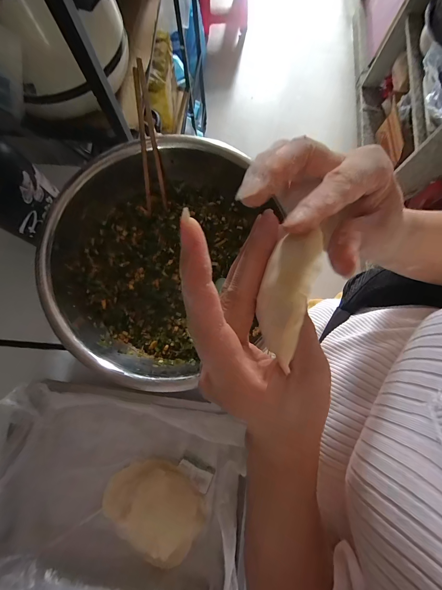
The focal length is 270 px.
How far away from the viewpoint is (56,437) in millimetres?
386

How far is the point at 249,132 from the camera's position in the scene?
1688 mm

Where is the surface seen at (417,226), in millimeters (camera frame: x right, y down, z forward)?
(156, -55, 212)

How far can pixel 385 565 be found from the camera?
15.1cm

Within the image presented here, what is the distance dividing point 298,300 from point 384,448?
11.5 centimetres

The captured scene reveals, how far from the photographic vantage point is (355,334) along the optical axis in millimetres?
297

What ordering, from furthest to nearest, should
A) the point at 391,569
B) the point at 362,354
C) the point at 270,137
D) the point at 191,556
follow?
1. the point at 270,137
2. the point at 191,556
3. the point at 362,354
4. the point at 391,569

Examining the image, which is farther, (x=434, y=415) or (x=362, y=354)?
(x=362, y=354)

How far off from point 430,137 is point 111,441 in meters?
1.206

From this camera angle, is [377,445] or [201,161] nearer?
[377,445]

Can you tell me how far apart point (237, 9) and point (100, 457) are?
7.266 feet

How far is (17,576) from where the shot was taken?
345mm

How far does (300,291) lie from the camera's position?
0.391ft

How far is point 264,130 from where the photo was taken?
1673 millimetres

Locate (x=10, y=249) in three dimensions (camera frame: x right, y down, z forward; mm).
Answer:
(-363, -78, 460)

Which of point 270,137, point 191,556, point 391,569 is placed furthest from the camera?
point 270,137

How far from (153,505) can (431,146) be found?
1241mm

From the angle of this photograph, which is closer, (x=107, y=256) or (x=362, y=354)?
(x=362, y=354)

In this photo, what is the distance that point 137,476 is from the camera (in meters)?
0.401

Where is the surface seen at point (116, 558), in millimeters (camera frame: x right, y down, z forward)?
(-146, 370, 374)

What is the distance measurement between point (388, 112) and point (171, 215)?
57.60 inches

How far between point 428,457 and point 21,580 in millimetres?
505

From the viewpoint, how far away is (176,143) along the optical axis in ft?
1.276
